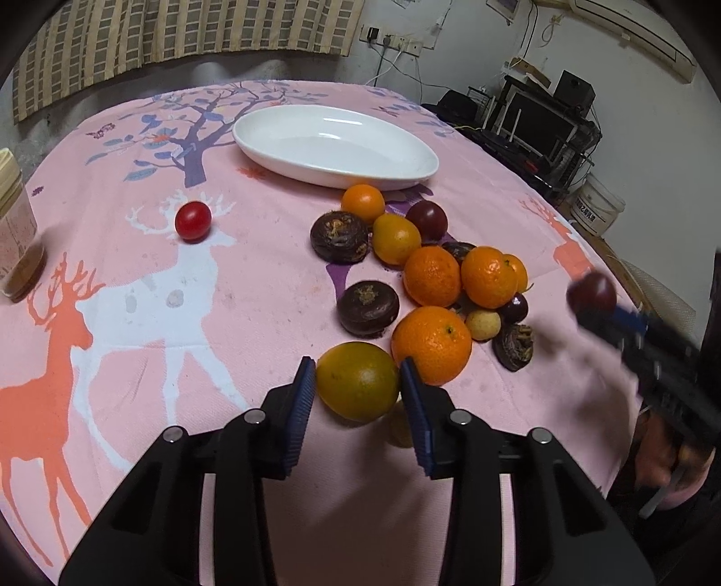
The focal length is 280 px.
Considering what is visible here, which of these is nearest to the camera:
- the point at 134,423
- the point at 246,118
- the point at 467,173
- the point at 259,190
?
the point at 134,423

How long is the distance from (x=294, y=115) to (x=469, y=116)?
1136mm

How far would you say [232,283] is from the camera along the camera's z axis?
169 millimetres

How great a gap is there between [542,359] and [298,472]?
7.69 inches

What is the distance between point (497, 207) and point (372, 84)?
1.100 metres

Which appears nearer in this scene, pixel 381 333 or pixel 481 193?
pixel 381 333

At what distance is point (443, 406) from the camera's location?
0.082 m

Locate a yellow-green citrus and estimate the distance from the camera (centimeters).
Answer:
[356,377], 10.9 centimeters

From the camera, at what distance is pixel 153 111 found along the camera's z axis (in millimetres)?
330

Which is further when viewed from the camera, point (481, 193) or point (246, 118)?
point (481, 193)

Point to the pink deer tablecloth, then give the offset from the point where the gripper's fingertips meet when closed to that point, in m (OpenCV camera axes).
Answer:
(253,289), offset (-0.066, -0.040, 0.039)

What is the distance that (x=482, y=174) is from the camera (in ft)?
1.298

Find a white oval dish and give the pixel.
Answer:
(419, 167)

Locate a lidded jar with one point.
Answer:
[14, 226]

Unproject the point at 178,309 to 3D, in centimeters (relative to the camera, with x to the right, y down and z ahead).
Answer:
(-11.0, 0.8, 14.6)

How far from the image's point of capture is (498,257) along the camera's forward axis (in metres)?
0.165

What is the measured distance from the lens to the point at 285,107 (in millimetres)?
332

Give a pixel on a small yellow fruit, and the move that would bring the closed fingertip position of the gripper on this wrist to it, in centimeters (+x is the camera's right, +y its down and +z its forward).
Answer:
[399, 426], offset (2.1, 2.8, -0.7)

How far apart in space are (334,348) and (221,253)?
4.70 inches

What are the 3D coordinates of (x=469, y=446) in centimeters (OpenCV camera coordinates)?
(3.0, 3.9, 6.1)

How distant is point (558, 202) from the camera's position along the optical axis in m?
1.004

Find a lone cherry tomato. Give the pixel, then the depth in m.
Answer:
[193, 220], 0.172 m

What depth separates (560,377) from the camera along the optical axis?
0.574 ft
